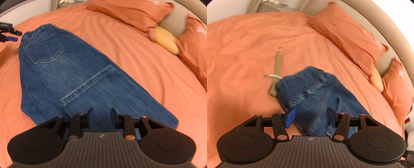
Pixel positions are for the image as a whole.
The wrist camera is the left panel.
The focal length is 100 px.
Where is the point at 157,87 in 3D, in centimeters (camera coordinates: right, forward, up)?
(20.5, 32.1, -0.1)

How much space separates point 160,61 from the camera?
0.40 meters

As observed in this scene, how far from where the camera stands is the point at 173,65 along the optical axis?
41.4 centimetres

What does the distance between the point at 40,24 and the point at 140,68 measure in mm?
711

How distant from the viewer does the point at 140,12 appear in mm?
464

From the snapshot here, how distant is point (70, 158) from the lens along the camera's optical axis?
1.45 inches

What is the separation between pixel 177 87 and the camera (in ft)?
1.12

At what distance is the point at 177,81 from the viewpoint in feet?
1.17

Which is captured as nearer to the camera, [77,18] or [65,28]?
[65,28]

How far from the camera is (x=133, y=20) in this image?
0.52 m

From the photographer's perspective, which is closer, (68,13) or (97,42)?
(97,42)

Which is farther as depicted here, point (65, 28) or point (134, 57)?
point (65, 28)

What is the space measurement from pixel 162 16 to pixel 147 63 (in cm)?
49.2

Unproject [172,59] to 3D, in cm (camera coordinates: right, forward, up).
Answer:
(41.1, 44.3, 15.9)

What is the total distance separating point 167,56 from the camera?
1.464 feet

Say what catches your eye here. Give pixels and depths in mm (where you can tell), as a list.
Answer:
- blue jeans (72, 77)
- yellow cushion (167, 40): 479 mm
- orange duvet (142, 67): 359 mm

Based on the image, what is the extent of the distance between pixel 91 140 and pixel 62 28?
1.926 ft

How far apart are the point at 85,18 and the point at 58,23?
0.629 feet
